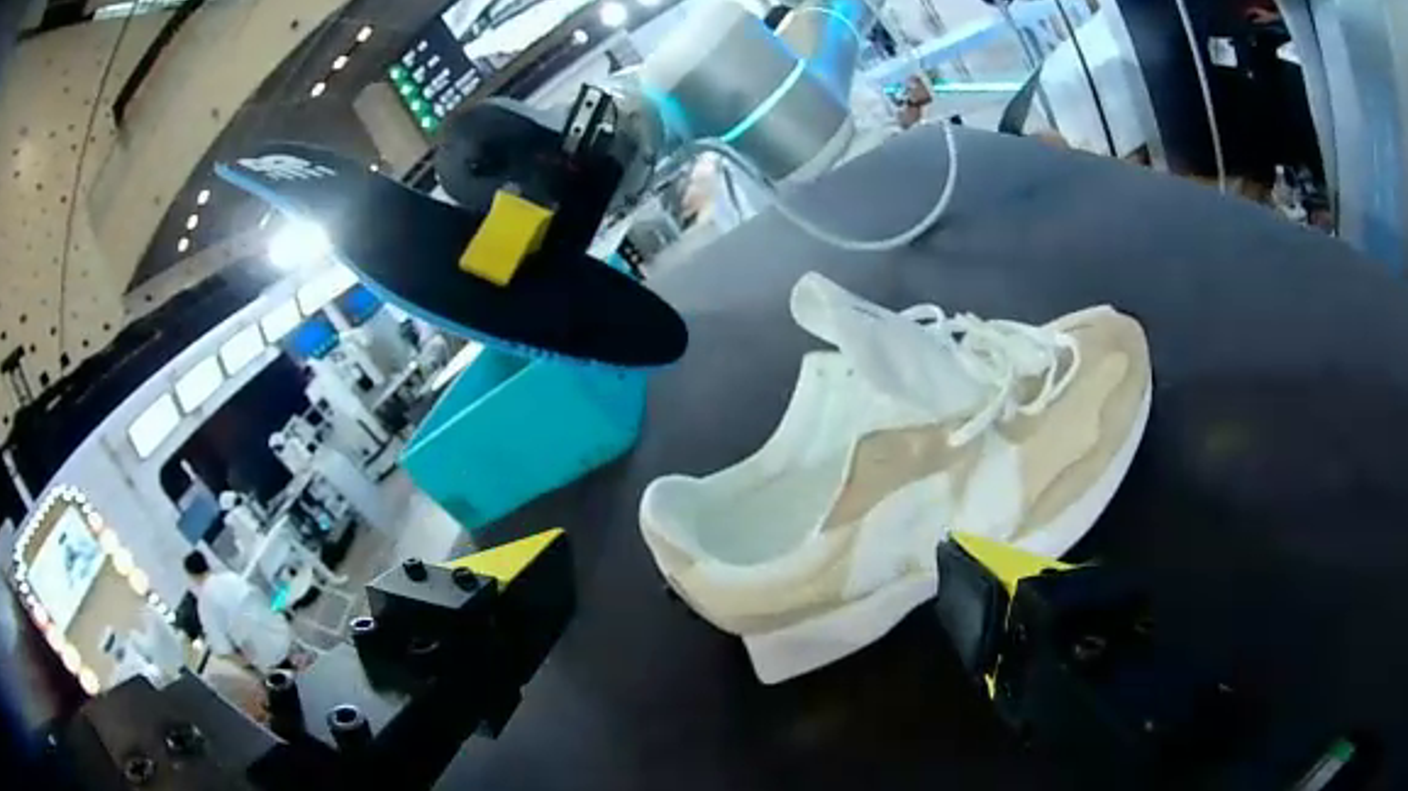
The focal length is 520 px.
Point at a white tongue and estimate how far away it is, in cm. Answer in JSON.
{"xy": [906, 362], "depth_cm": 19.0}
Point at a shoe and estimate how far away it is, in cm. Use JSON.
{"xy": [945, 423], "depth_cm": 19.5}
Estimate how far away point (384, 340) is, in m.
5.207
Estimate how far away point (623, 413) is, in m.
0.554
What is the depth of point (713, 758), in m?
0.210
